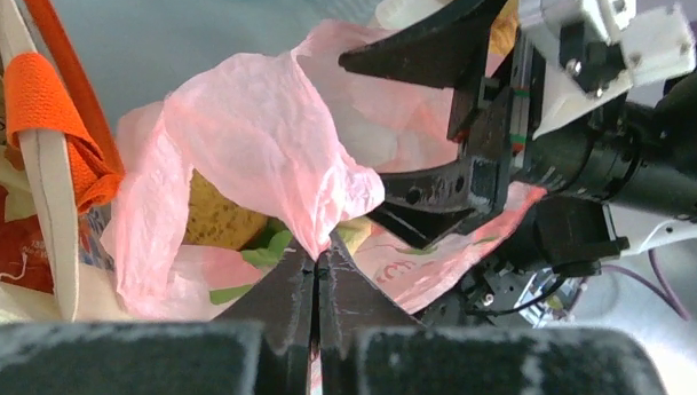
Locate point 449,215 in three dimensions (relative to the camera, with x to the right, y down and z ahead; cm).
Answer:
(5.0, 0.9, 25.0)

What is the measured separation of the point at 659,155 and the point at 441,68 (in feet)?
0.422

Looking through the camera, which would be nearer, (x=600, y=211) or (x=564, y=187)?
(x=564, y=187)

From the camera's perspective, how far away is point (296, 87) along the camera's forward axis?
148 millimetres

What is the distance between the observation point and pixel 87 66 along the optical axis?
47.6cm

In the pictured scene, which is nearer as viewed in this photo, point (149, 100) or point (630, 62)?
point (630, 62)

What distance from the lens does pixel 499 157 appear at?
21.6cm

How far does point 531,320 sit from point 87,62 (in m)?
0.570

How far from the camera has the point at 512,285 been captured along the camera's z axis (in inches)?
23.44

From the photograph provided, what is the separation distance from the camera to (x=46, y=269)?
33.3 centimetres

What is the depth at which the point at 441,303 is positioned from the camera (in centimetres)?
56.2

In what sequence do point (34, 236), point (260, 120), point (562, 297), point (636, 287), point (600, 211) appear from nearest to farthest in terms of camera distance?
point (260, 120) → point (34, 236) → point (600, 211) → point (562, 297) → point (636, 287)

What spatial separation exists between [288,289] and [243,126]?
6.9cm

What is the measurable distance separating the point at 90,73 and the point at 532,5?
44.3cm

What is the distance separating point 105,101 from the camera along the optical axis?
475 millimetres

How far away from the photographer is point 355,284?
0.318ft

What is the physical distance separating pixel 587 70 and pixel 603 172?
0.264ft

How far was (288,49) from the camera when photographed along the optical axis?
571mm

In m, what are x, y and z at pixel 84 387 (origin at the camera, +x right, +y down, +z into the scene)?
(-0.017, 0.012, 0.031)

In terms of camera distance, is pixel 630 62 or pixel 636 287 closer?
pixel 630 62

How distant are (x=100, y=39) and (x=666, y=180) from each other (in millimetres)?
502

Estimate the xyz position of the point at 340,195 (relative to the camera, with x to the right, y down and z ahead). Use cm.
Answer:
(-0.2, -0.1, 12.8)

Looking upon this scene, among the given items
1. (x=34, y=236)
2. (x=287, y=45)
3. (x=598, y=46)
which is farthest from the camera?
(x=287, y=45)
